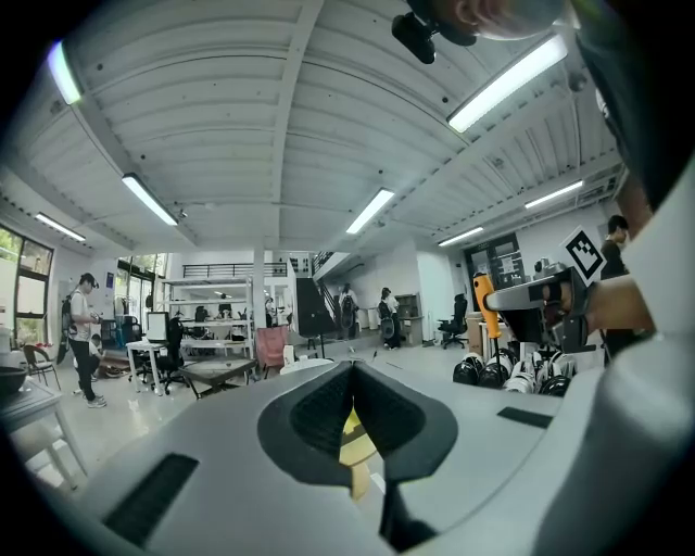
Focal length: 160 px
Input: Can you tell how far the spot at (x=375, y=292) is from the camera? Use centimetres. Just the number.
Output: 561.2
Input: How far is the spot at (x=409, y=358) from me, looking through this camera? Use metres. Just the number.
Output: 3.075
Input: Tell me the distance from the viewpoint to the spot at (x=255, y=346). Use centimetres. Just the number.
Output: 306.7
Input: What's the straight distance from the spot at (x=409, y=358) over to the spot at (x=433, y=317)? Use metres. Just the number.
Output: 1.480
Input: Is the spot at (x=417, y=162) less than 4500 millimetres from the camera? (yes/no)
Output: Yes
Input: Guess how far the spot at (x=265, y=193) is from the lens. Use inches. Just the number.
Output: 85.0
